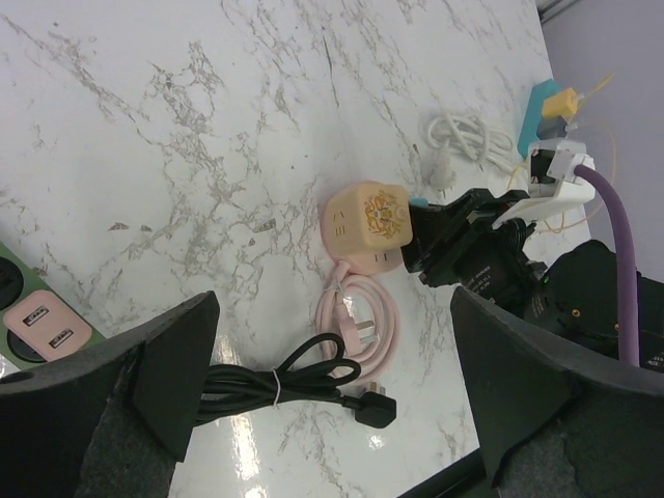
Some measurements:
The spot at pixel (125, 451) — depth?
around 3 in
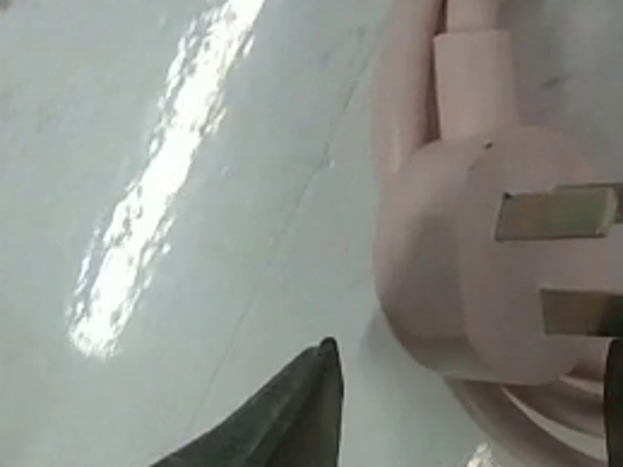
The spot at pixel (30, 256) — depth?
around 7 in
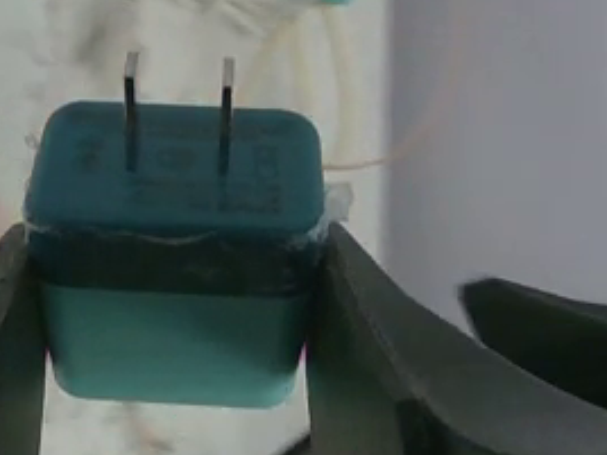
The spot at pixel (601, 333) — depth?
around 13 in
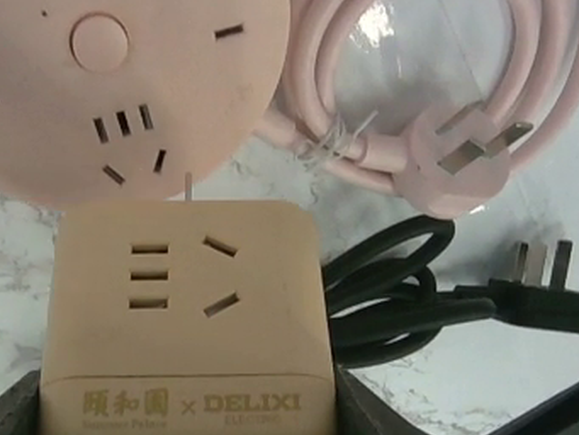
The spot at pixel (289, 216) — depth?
around 6 in
